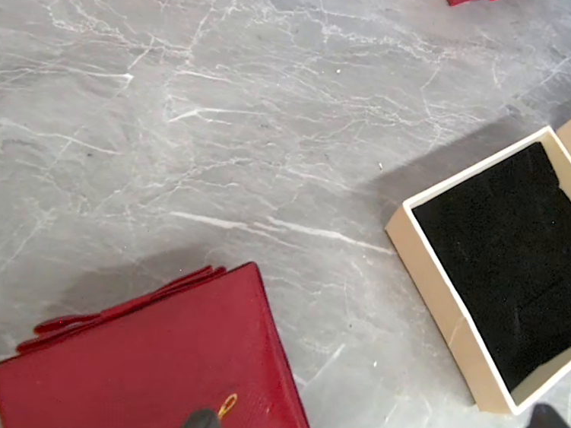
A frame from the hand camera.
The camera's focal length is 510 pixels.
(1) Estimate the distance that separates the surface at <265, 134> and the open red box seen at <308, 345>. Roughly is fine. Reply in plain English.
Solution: I can't find the open red box in this picture.
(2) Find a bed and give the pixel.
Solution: I don't see the bed anywhere in the frame.
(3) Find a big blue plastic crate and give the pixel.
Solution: I don't see the big blue plastic crate anywhere in the frame.
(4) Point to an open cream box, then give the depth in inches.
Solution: <442, 296>, 8 in
